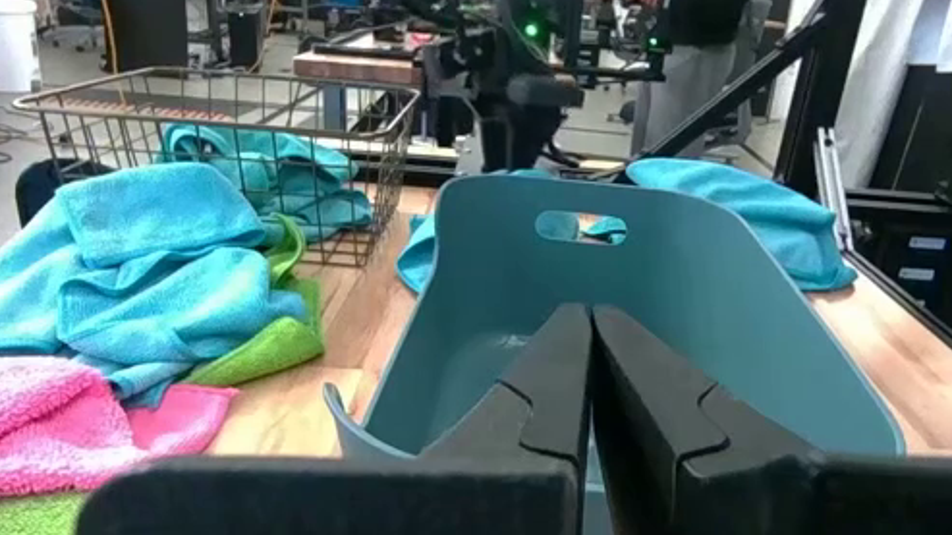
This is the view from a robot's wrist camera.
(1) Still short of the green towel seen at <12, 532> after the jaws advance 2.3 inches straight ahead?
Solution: yes
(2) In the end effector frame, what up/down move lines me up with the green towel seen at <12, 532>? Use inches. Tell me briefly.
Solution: Jog 5.2 inches down.
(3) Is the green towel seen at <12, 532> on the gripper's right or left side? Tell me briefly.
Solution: The green towel seen at <12, 532>? left.
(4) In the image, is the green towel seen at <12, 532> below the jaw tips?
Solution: Yes.
